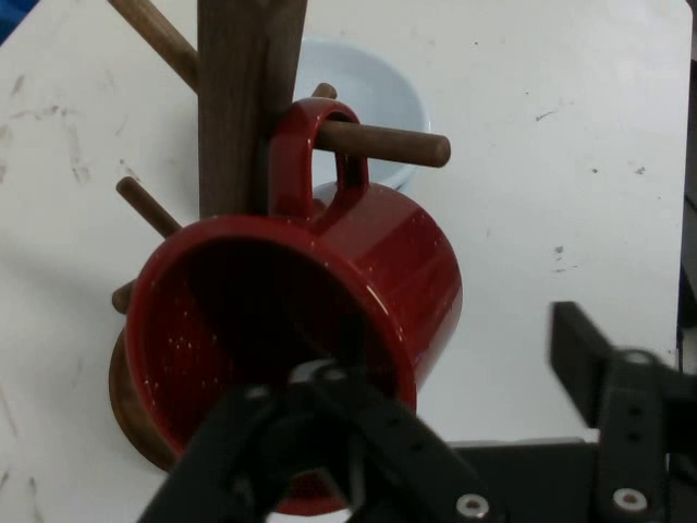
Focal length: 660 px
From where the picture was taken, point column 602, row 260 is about 55.9 cm away.
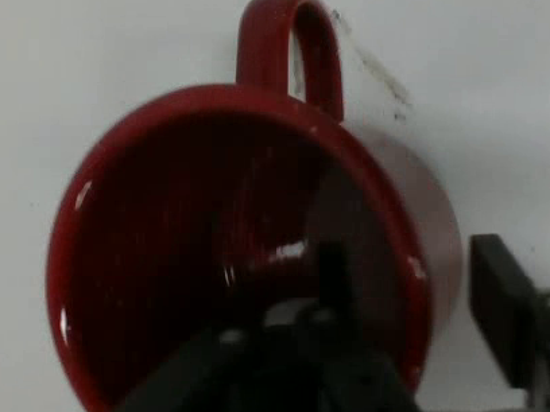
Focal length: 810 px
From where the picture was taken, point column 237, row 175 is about 23.8 cm away.
